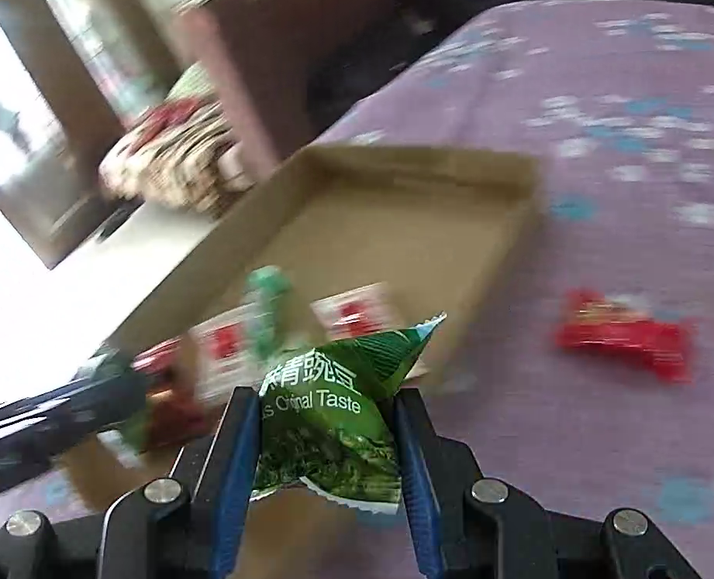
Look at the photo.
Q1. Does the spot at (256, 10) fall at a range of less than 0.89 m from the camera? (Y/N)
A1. N

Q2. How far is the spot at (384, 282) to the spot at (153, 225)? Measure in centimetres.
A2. around 230.3 cm

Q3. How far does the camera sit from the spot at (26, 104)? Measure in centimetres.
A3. around 221.8 cm

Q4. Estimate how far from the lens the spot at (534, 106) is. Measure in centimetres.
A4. around 37.3 cm

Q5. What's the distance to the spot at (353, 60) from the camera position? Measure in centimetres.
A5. around 133.2 cm

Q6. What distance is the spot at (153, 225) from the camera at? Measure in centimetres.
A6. around 230.3 cm

